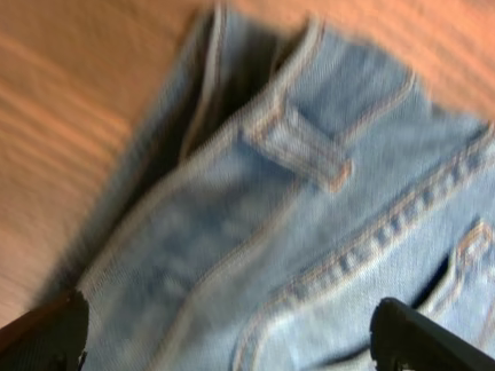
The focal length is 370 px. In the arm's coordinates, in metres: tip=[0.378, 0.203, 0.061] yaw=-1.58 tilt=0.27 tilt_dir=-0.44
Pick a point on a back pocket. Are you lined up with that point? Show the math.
Back pocket: pixel (489, 302)
Going straight down, the gripper lands at: (212, 224)
Offset right in the picture ≈ 0.111 m
Offset up in the picture ≈ -0.027 m
Picture right, in the arm's axes = (cos(yaw), sin(yaw)) = (cos(-1.58), sin(-1.58)) = (-0.009, -1.000)
Picture up, in the arm's axes = (-sin(yaw), cos(yaw)) = (1.000, -0.009)
Move = offset right × picture right + offset up × picture up = 0.111 × (-0.009, -1.000) + (-0.027) × (1.000, -0.009) = (-0.028, -0.111) m
New position = tip + move = (0.378, 0.203) + (-0.028, -0.111) = (0.350, 0.092) m
Length of the move = √((-0.028)² + (-0.111)²) = 0.114 m
Lined up (within 0.02 m)? 0.114 ≥ 0.02, so no
